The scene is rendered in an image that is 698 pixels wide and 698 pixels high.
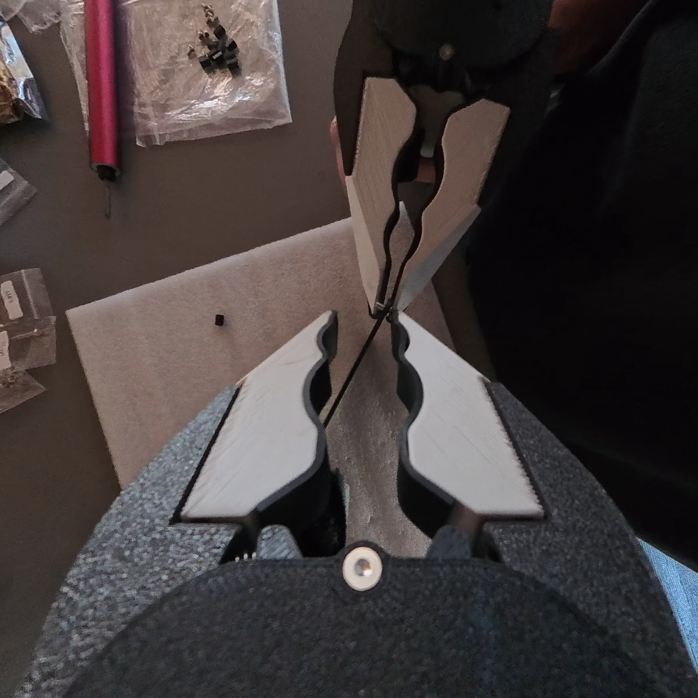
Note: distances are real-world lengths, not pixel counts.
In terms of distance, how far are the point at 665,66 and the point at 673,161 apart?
0.140 feet

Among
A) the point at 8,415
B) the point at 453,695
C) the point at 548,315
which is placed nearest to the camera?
the point at 453,695

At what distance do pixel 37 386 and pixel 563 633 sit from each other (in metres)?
0.36

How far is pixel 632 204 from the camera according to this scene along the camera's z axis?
16.3cm

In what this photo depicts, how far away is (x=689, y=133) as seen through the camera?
0.13 metres

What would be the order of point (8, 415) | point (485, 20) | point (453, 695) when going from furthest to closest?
point (8, 415) → point (485, 20) → point (453, 695)

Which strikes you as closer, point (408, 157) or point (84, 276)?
point (408, 157)

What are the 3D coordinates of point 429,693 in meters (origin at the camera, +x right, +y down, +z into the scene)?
(0.010, 0.041, 0.040)

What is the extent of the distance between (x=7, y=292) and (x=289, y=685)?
1.199 feet

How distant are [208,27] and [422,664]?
1.349 feet

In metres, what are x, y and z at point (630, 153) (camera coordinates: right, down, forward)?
(0.142, -0.098, 0.162)

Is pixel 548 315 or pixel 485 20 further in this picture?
pixel 548 315

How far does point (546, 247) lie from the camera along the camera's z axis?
0.21 meters

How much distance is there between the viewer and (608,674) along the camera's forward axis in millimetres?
40

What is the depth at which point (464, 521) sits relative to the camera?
63mm

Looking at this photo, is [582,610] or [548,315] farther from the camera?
[548,315]

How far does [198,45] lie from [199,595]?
0.39 meters

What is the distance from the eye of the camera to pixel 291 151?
0.28 meters

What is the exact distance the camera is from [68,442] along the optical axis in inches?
11.03

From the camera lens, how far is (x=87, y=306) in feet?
0.93

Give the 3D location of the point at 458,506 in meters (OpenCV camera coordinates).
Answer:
(0.021, 0.030, 0.064)

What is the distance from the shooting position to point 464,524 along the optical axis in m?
0.06

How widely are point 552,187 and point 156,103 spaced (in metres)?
0.31
